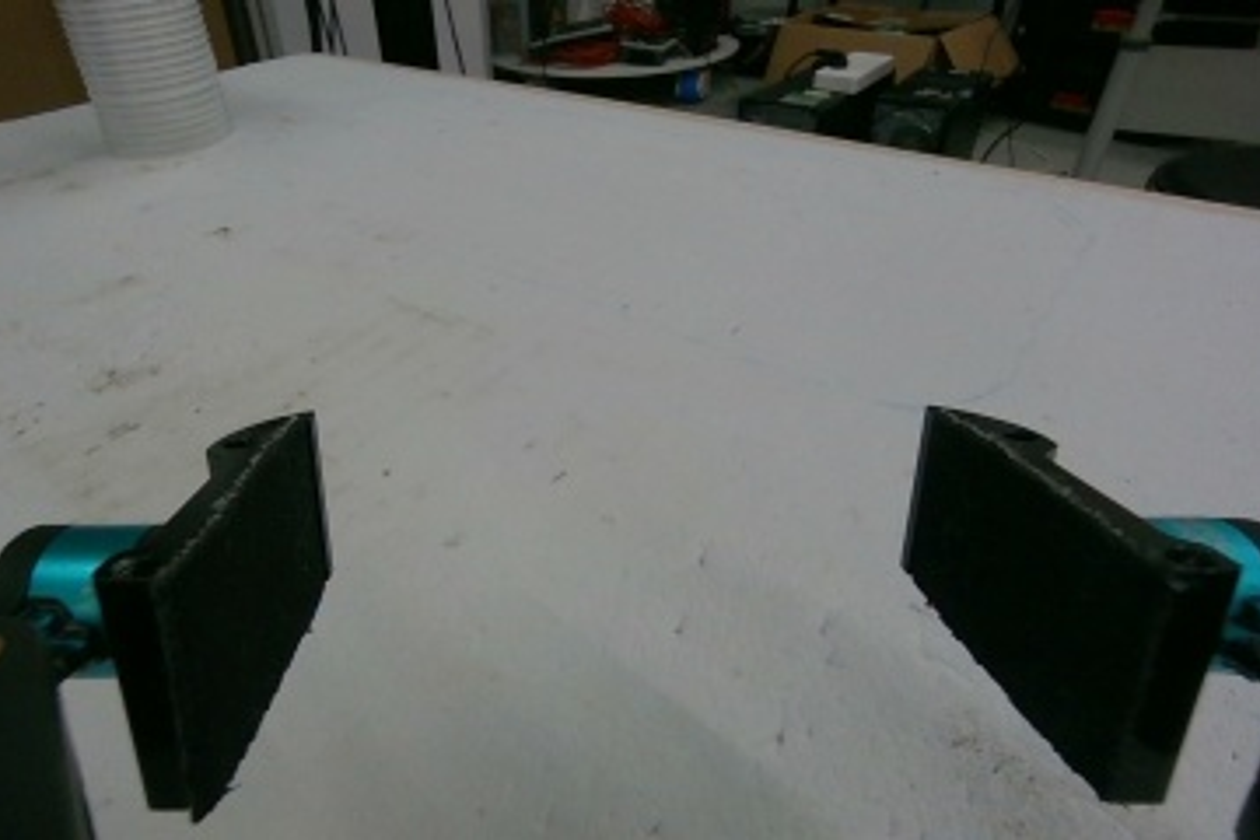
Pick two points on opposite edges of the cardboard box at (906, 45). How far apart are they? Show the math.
True size ≈ 64.4 cm
Endpoints: (778, 45), (1009, 45)
Apparent size = 1009 - 778 = 231 px
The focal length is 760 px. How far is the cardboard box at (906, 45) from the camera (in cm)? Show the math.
Depth = focal length × true size / apparent size = 760 × 64.4 / 231 = 211.9 cm
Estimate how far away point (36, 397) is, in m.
0.233
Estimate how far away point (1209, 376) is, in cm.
21.1
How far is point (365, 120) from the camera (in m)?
0.458
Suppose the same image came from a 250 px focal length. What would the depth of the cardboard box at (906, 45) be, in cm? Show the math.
Depth = focal length × true size / apparent size = 250 × 64.4 / 231 = 69.7 cm
